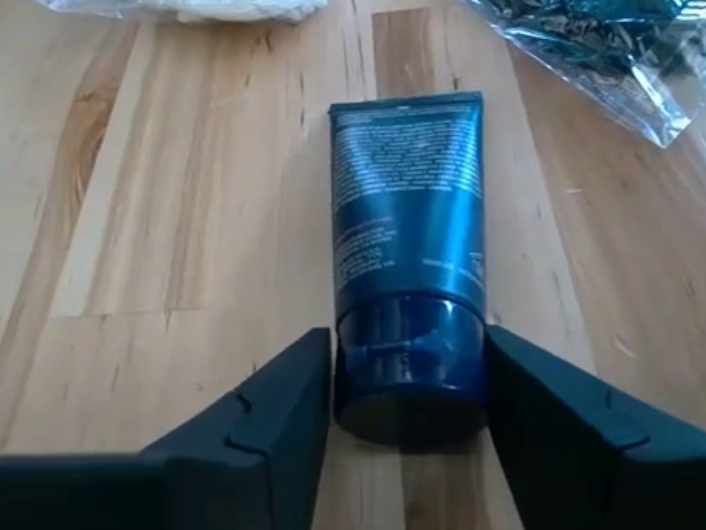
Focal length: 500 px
Question: Can u tell how long the dark navy tube seen at column 404, row 140 is
Answer: It comes to about 83 mm.

Question: gripper aperture needed for the dark navy tube seen at column 404, row 140?
Answer: I'd put it at 31 mm.

